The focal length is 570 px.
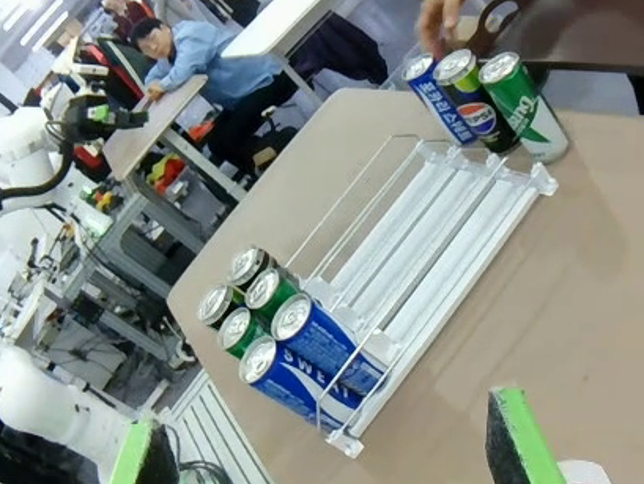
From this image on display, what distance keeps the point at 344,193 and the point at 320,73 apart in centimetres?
244.2

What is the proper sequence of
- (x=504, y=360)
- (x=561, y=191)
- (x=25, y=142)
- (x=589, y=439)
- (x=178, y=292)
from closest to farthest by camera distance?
1. (x=589, y=439)
2. (x=504, y=360)
3. (x=561, y=191)
4. (x=25, y=142)
5. (x=178, y=292)

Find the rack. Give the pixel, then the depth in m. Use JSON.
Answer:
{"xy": [418, 218], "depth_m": 0.735}

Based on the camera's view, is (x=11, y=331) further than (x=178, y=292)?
Yes

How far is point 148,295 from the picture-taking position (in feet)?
10.654

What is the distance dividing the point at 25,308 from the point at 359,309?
2.503 m

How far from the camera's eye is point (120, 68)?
4334mm

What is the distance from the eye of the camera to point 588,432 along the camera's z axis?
0.412 m

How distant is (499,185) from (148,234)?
293.4cm

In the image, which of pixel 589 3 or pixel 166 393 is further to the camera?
pixel 166 393

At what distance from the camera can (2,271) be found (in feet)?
8.865

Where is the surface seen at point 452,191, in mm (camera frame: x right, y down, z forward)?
(168, -66, 721)

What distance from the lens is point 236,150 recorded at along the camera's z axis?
3.163m

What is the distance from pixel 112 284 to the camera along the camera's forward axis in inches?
126.99

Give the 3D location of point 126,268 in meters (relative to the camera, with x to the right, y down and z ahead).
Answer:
(-1.037, 0.135, 2.899)

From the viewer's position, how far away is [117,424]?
3.295 ft

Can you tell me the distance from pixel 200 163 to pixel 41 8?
3.222m

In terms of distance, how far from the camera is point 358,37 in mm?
2977
